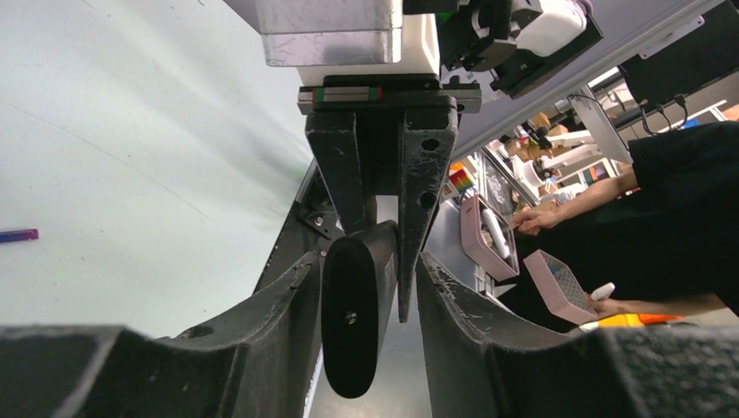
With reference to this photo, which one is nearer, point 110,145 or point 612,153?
point 110,145

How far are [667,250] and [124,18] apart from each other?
3.909ft

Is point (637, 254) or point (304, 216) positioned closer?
point (304, 216)

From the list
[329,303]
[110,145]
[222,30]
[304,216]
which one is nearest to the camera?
[329,303]

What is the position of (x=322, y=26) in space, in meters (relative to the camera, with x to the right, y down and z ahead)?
(-0.014, -0.052, 0.105)

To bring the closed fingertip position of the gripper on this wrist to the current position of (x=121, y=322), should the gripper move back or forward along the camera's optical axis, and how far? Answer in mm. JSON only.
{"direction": "forward", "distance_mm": 226}

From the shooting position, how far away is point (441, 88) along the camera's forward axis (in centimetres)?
15.8

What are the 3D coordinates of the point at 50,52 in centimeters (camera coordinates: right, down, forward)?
(-38.4, -18.7, 44.2)

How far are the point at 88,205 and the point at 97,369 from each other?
1.515 feet

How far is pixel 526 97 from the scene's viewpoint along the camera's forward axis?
82.6 centimetres

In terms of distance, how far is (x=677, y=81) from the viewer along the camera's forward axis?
814 millimetres

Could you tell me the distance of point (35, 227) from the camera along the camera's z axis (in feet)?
1.181

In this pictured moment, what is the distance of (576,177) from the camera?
4225mm

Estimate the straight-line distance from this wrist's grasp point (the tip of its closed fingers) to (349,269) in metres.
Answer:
0.051

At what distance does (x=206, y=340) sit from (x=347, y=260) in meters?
0.042

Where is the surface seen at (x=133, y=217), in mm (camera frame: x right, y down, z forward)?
(-275, 9, 429)

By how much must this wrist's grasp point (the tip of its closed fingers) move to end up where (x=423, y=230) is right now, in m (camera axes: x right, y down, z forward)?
(0.027, -0.009, 0.037)

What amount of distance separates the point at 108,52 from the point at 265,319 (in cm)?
57.9

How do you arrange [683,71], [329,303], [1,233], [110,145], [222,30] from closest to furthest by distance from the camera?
[329,303] → [1,233] → [110,145] → [222,30] → [683,71]

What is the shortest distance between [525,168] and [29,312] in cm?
149.5

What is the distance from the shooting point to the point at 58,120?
417 millimetres

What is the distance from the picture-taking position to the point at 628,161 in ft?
3.278

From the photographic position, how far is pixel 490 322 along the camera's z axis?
3.05 inches

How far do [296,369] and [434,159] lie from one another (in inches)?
3.88

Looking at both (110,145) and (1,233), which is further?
(110,145)

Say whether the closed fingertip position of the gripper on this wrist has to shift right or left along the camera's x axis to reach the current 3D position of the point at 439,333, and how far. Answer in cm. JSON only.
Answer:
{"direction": "right", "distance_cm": 1.9}

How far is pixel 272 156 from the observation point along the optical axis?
62.6 centimetres
